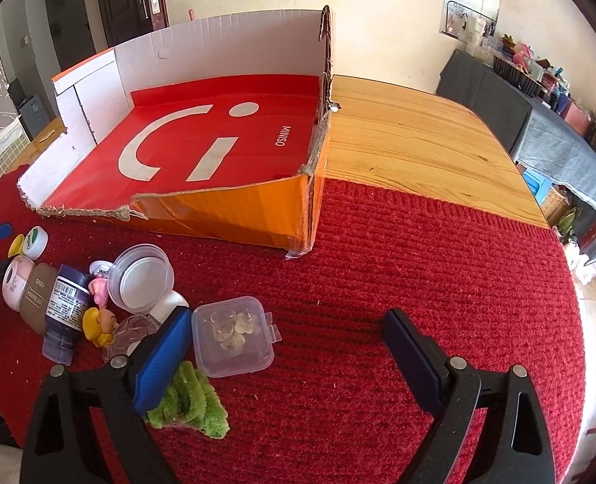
the spot at x=156, y=70 z-depth (centimetres) ... 22
distance camera to the orange cardboard box @ x=229, y=214 (centimetres) ... 10
lens-to-yellow-haired figurine @ x=101, y=319 distance (centimetres) ... 9
the spot at x=253, y=332 distance from viewpoint (centimetres) ... 10
